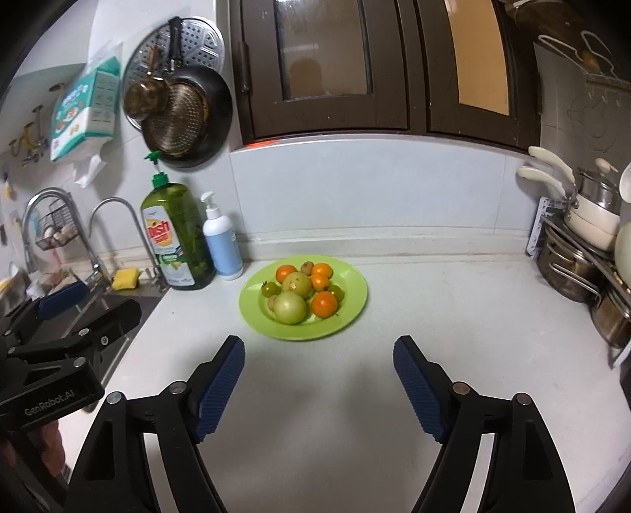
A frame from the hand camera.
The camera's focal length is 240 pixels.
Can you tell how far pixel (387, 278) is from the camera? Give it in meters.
The camera is 0.453 meters from pixel (387, 278).
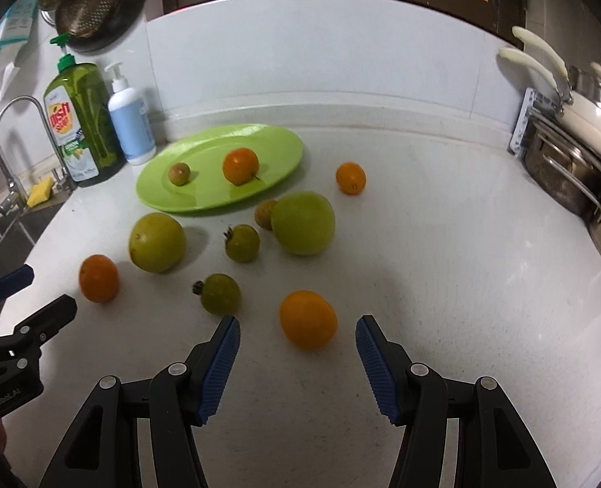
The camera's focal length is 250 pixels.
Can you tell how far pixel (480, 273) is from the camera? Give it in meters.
The camera is 0.185 meters from pixel (480, 273).
